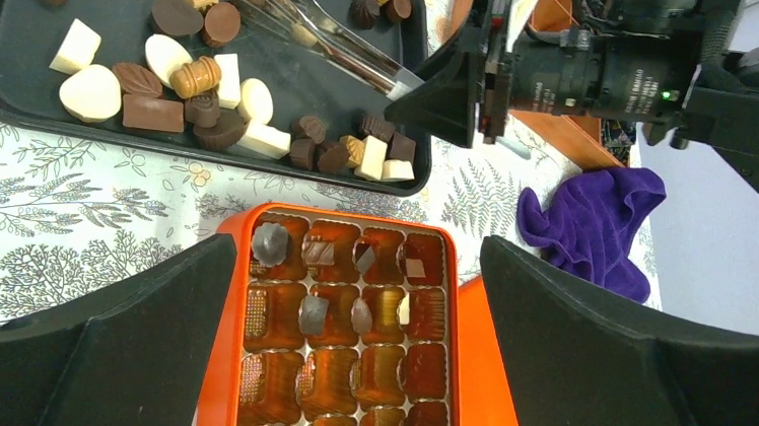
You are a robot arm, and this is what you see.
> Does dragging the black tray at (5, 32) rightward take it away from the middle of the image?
no
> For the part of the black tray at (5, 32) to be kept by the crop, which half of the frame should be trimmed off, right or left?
right
